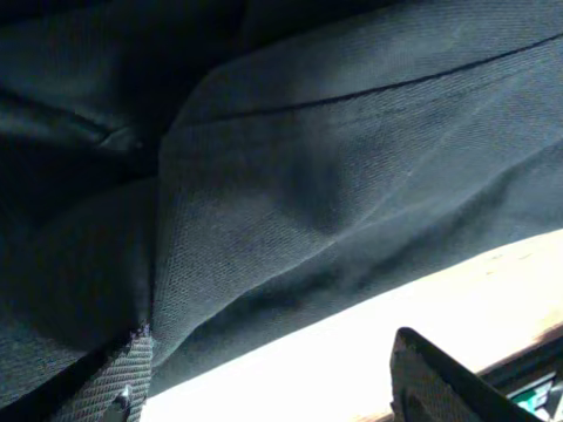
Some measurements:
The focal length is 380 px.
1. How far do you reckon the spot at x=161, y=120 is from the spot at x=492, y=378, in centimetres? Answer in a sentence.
The distance of the spot at x=161, y=120 from the spot at x=492, y=378 is about 31.6 cm.
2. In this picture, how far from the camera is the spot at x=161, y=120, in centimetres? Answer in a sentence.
The image puts the spot at x=161, y=120 at a depth of 10.8 cm.
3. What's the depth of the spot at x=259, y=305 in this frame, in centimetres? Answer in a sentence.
The image puts the spot at x=259, y=305 at a depth of 16.2 cm.
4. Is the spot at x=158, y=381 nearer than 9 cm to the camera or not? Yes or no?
no
